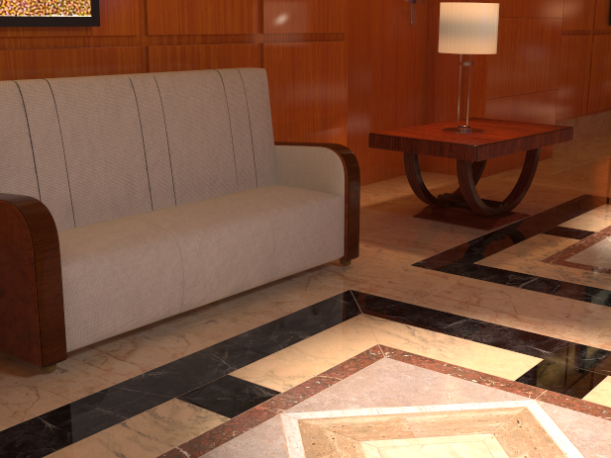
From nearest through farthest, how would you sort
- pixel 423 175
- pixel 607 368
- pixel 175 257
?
pixel 607 368 → pixel 175 257 → pixel 423 175

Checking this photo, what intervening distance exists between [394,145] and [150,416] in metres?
2.66

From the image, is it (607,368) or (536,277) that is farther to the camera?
(536,277)

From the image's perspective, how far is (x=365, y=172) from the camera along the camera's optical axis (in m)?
6.30

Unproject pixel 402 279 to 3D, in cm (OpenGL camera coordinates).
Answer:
(45, -24, -407)

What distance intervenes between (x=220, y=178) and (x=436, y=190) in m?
2.48

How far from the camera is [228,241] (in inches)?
140

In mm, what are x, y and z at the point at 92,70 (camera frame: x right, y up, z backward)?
(-924, 689, -3871)

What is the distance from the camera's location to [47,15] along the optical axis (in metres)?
3.59

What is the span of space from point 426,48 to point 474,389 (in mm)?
4276

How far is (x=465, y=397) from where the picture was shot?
2817 mm

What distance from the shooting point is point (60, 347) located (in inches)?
118

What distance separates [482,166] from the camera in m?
5.64

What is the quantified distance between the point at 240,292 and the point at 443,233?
1.64 metres

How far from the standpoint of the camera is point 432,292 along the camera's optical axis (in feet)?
12.7

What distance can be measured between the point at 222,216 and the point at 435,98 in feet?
11.5

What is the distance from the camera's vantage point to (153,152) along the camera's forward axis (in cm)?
374

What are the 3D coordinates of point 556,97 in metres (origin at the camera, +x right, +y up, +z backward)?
(2.16, 1.14, -7.47)

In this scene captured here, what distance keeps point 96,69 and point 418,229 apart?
81.1 inches

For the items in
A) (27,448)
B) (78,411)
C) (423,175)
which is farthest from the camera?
(423,175)

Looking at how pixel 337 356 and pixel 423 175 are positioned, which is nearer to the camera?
pixel 337 356

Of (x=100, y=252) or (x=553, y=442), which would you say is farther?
(x=100, y=252)

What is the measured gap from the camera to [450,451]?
247 centimetres
